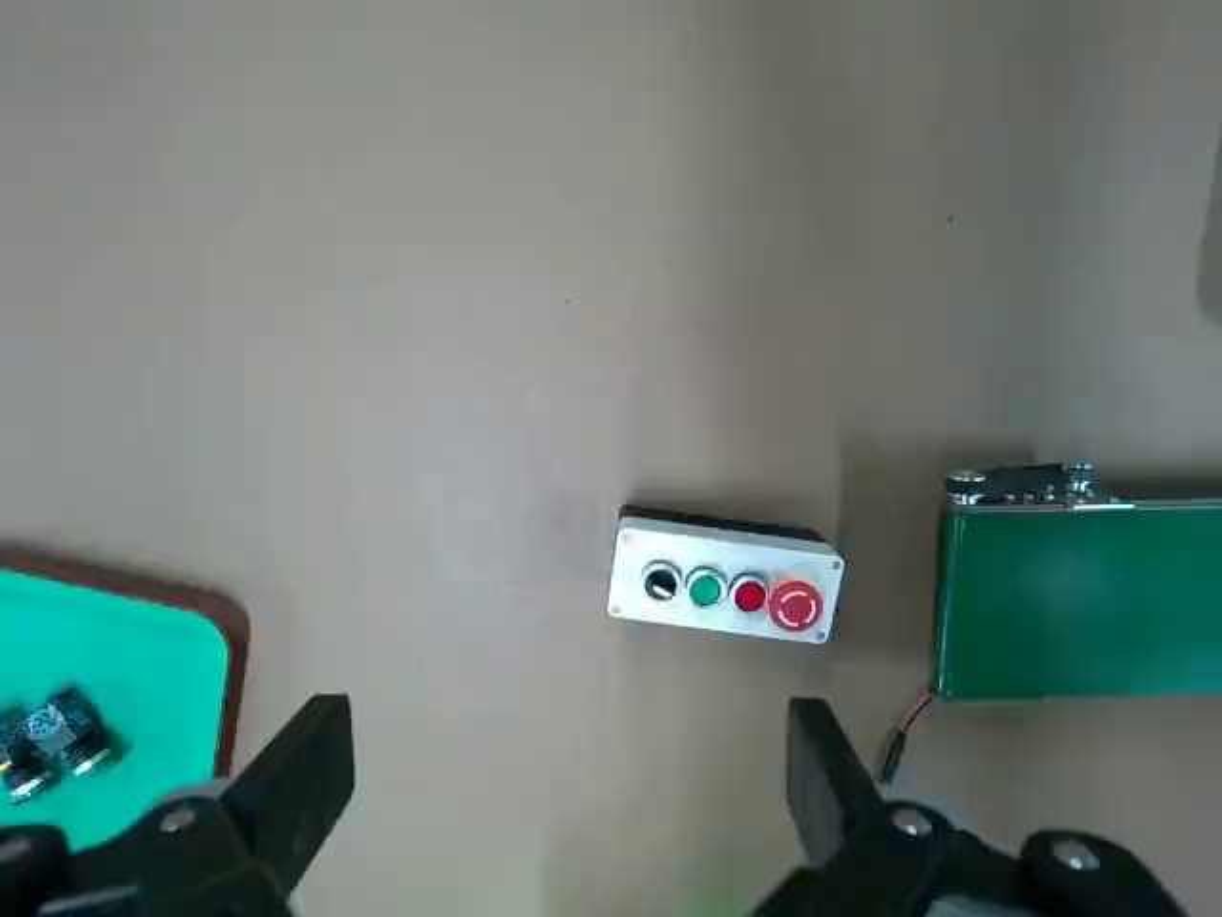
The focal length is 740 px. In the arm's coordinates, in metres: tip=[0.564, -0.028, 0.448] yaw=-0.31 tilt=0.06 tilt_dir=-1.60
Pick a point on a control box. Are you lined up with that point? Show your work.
Control box: at (722, 575)
Spot straight below the gripper: (604, 430)
Error right in the image ≈ 0.088 m
Error up in the image ≈ -0.100 m
Image right, in the arm's axes = (cos(yaw), sin(yaw)) = (cos(-0.31), sin(-0.31)) = (0.952, -0.305)
Image up, in the arm's axes = (-sin(yaw), cos(yaw)) = (0.305, 0.952)
Move = error right · image right + error up · image up = 0.088 · (0.952, -0.305) + (-0.100) · (0.305, 0.952) = (0.053, -0.122) m
Target = tip + move = (0.564, -0.028) + (0.053, -0.122) = (0.617, -0.150) m
Length of the move = √(0.053² + (-0.122)²) = 0.133 m
Lined up (within 0.02 m)? 0.133 ≥ 0.02, so no
